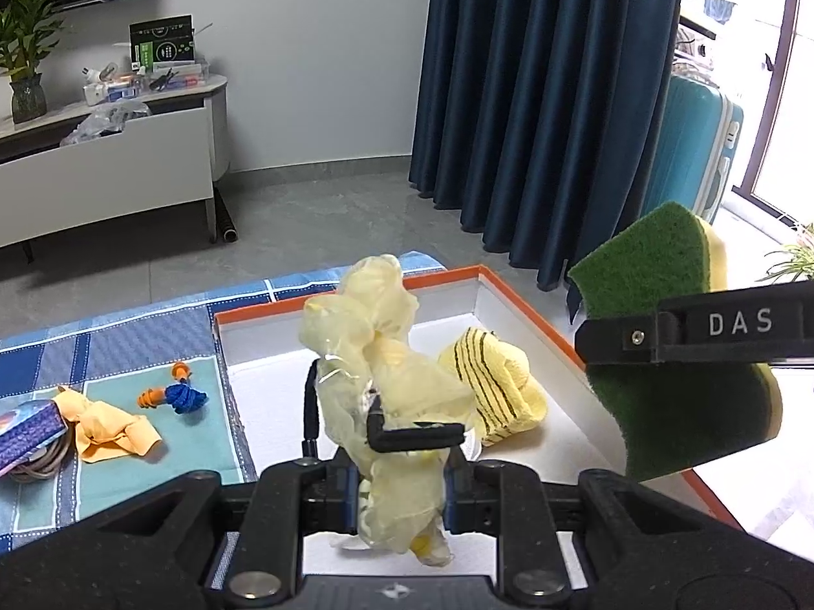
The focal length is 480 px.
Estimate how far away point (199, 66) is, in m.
1.102
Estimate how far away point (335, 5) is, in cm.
128.9
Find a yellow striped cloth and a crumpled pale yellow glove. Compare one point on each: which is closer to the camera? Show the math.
Yellow striped cloth: at (495, 388), depth ≈ 29.6 cm
Crumpled pale yellow glove: at (382, 368), depth ≈ 13.5 cm
Compare the depths: 13.5 < 29.6
Closer to the camera: crumpled pale yellow glove
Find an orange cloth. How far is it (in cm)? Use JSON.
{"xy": [107, 426], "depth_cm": 27.2}
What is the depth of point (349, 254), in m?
1.279
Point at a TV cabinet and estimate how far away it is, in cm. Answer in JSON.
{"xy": [97, 174], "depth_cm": 91.7}
